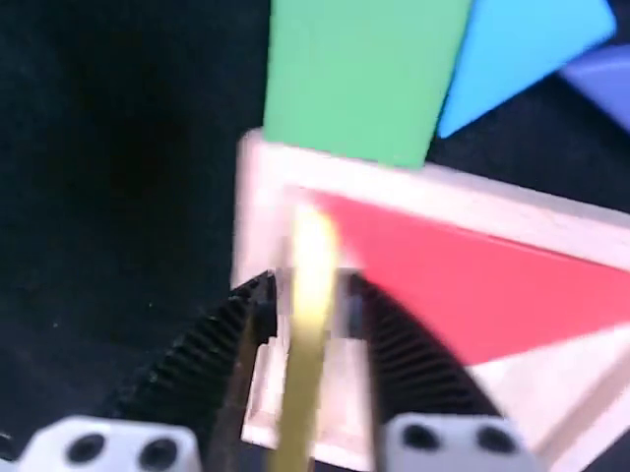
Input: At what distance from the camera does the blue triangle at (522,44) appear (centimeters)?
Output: 9.0 cm
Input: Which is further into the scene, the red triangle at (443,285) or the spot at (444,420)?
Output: the red triangle at (443,285)
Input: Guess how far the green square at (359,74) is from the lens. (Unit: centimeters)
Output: 9.8 cm
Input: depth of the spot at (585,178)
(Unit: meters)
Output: 0.110 m
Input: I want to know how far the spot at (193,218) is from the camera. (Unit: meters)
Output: 0.127 m
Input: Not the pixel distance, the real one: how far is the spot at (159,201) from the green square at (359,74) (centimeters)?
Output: 6.5 cm
